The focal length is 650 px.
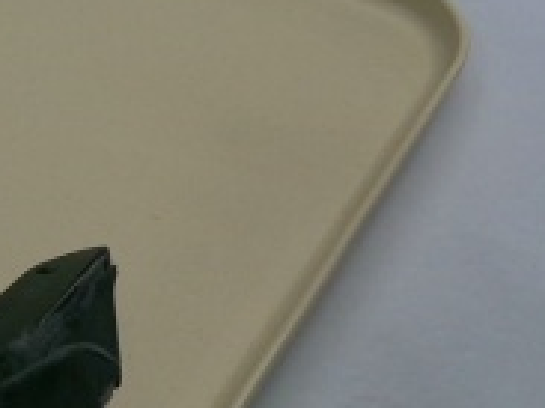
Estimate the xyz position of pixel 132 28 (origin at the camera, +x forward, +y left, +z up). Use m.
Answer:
(0.231, 0.048, 0.060)

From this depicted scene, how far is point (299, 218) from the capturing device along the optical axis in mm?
185

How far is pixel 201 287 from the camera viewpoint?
0.576 ft

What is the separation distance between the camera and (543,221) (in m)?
0.18

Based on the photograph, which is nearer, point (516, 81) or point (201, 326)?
point (201, 326)

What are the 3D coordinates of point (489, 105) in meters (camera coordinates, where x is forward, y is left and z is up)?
(0.207, -0.070, 0.031)

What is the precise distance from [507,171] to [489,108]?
25mm

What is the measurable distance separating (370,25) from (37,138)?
0.379 feet

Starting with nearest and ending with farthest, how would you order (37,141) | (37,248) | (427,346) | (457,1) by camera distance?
(427,346), (37,248), (37,141), (457,1)

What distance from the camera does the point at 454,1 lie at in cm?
21.5

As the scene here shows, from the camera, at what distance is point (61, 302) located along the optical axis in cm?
7.9

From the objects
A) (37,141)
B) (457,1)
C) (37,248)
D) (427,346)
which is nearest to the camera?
(427,346)

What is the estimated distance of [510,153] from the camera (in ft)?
0.64

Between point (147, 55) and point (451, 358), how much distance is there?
13.9cm

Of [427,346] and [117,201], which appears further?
[117,201]

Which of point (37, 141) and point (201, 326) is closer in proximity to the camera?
point (201, 326)

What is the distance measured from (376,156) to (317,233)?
0.03 m

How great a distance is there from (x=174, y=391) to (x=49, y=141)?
9.2 centimetres

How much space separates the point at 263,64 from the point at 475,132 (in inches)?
2.84

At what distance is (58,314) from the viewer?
78 millimetres

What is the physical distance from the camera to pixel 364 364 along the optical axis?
0.16m

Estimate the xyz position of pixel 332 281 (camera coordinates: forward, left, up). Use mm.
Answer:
(175, -16, -21)

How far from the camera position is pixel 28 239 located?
0.615 ft
